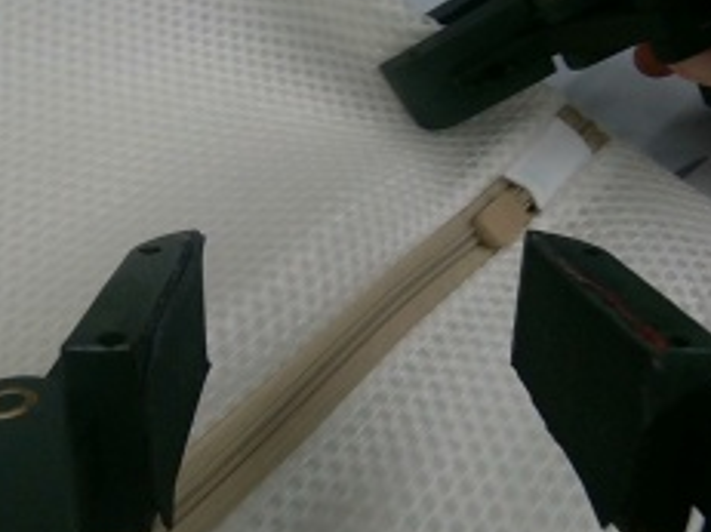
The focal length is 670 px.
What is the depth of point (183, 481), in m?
0.137
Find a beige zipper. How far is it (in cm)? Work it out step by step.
Pixel: (257, 438)
Edges: (280, 369), (324, 415)
Size in pixels = sqrt((324 - 280)^2 + (415 - 369)^2) = 64 px
Physical size: about 1.4 cm
Depth = focal length * physical size / size in pixels = 670 * 1.4 / 64 = 14.7 cm
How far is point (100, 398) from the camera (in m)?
0.072
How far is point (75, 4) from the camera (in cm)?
19.4
